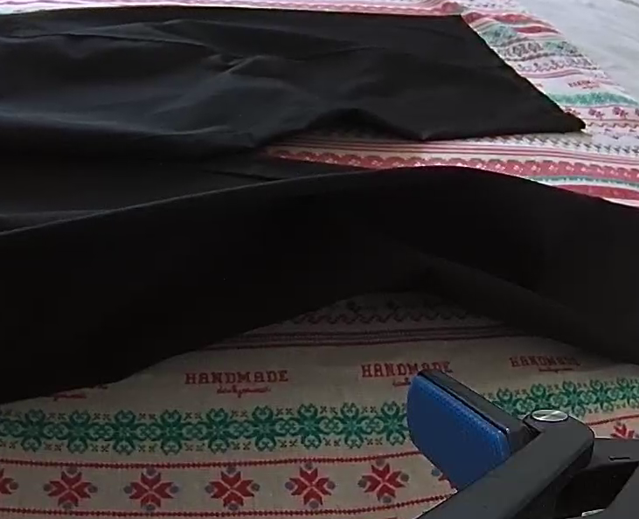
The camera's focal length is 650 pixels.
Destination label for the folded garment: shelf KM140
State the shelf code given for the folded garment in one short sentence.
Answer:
The folded garment should go to shelf KM140.
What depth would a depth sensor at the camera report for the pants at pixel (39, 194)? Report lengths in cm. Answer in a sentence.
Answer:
The camera's distance to the pants at pixel (39, 194) comes out to 30.5 centimeters.
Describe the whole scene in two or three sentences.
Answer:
A black garment with two long sections, which looks like a pair of pants, lies spread over a patterned cloth. The cloth has bands of red and green decoration on a pale background. Part of a gripper with a blue pad shows at the lower right.
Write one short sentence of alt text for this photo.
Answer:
A gripper reaches in near a black garment laid on a festive patterned cloth.
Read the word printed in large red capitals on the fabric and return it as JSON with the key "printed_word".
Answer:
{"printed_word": "HANDMADE"}
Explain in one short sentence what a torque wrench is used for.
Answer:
A torque wrench is used to tighten a bolt or nut to a set torque.
